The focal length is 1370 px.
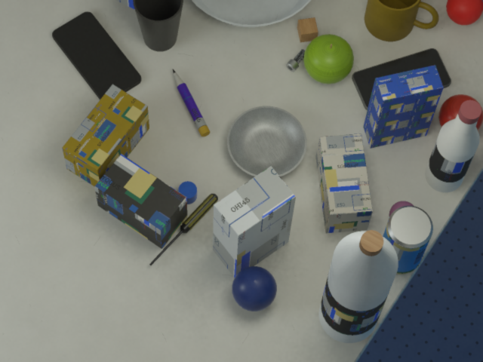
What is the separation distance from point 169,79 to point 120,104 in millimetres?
138

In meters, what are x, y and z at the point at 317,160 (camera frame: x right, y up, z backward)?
(0.118, 0.032, -2.120)

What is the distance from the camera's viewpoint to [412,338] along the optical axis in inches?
118.19

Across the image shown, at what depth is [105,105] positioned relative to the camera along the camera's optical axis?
2.074 m

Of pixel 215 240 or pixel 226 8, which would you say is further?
pixel 226 8

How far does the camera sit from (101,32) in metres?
2.208

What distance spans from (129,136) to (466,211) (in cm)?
125.5

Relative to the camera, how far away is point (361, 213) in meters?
2.024

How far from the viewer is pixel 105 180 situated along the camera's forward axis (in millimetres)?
2030

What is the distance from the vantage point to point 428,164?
2104 mm

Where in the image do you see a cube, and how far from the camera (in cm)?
[307, 29], 219.7 cm

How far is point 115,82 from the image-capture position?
217.2 centimetres

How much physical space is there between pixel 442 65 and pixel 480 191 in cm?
99.4

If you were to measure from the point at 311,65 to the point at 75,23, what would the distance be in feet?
1.283

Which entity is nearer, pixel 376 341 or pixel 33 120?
pixel 33 120

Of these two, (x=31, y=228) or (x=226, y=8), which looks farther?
(x=226, y=8)

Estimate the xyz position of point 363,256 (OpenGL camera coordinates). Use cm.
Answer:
(15.8, -9.8, -177.0)

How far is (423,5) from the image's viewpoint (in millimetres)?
2153
